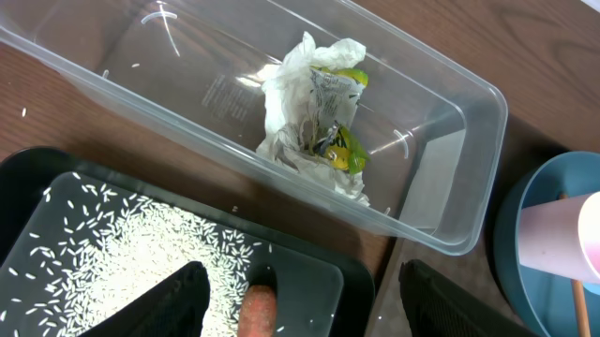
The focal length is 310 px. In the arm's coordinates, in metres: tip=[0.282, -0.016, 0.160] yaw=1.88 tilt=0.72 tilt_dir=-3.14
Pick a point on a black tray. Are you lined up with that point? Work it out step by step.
Black tray: pixel (30, 168)
Spot straight below the gripper: (249, 251)
Gap right in the picture ≈ -0.155 m
Gap up in the picture ≈ 0.057 m
Picture right, in the arm's axes = (cos(yaw), sin(yaw)) = (cos(1.88), sin(1.88)) = (-0.304, 0.953)
Picture up, in the arm's axes = (-sin(yaw), cos(yaw)) = (-0.953, -0.304)
Move = gap right × picture right + gap up × picture up = -0.155 × (-0.304, 0.953) + 0.057 × (-0.953, -0.304) = (-0.007, -0.165) m
New position = tip + move = (0.282, -0.016) + (-0.007, -0.165) = (0.275, -0.181) m
Distance to move = √((-0.007)² + (-0.165)²) = 0.165 m
Lined up (within 0.02 m)? 0.165 ≥ 0.02, so no
